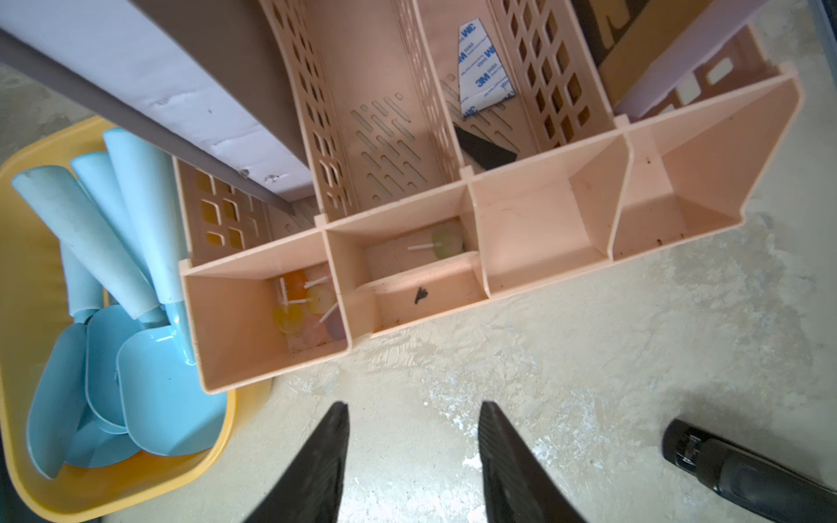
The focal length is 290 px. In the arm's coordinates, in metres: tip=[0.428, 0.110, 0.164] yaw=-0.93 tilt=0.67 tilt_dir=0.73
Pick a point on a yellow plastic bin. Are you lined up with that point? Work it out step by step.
Yellow plastic bin: at (88, 493)
Spot straight below the gripper: (426, 365)
Offset right in the picture: about -0.228 m
Offset up in the picture: about -0.077 m
Picture right, in the arm's axes = (cos(yaw), sin(yaw)) = (cos(-0.93), sin(-0.93)) = (0.598, -0.802)
Picture up, in the arm's axes = (-sin(yaw), cos(yaw)) = (0.802, 0.598)
Move = offset right * picture right + offset up * picture up = -0.228 * (0.598, -0.802) + (-0.077) * (0.802, 0.598) = (-0.198, 0.137) m
Goal = tip + move = (0.428, 0.110) + (-0.198, 0.137) = (0.230, 0.247) m
Distance to move = sqrt((-0.198)^2 + 0.137^2) = 0.241 m
Lined up (within 0.02 m)? 0.241 >= 0.02, so no
